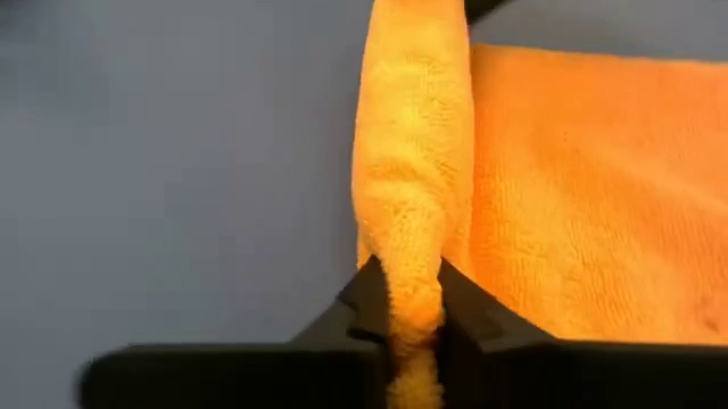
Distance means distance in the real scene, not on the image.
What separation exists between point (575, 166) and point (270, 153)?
12.2 centimetres

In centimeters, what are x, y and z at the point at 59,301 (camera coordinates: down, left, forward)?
(3.2, 10.2, 12.1)

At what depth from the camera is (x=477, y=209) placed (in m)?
0.136

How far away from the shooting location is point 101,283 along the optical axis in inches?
4.87

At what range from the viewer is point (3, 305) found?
0.396ft

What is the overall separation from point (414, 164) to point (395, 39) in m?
0.056

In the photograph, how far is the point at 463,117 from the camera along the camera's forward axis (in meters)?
0.123

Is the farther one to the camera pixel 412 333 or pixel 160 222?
pixel 160 222

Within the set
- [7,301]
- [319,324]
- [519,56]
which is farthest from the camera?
[519,56]

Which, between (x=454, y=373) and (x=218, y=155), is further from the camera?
(x=218, y=155)

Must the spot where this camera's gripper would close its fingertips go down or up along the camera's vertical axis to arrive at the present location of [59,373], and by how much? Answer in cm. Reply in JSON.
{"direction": "down", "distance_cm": 3.1}

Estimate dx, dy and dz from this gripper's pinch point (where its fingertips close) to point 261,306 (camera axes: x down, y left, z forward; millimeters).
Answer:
(13, 44, 8)

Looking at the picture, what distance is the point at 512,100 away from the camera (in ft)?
0.522

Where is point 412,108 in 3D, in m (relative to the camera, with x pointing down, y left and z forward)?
(-0.031, -0.014, 0.119)

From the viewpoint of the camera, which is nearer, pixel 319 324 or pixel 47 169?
pixel 319 324

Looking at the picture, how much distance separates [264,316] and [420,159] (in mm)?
68

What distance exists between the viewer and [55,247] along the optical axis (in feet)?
0.434

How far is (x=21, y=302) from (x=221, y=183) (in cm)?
7.4

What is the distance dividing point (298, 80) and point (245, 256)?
0.095 m

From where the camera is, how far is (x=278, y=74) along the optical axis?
18.3 cm

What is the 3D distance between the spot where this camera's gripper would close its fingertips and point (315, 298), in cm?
3.1

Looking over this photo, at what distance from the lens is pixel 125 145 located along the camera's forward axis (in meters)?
0.160

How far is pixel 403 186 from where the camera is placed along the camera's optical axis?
0.103 metres

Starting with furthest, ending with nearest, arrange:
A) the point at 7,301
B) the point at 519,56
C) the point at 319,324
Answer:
the point at 519,56 > the point at 7,301 > the point at 319,324

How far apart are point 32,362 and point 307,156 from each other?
110 mm

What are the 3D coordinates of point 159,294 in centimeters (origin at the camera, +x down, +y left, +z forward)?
(2.9, 6.8, 12.1)

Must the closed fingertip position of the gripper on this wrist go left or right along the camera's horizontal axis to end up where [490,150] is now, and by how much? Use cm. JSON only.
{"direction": "right", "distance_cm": 3.9}
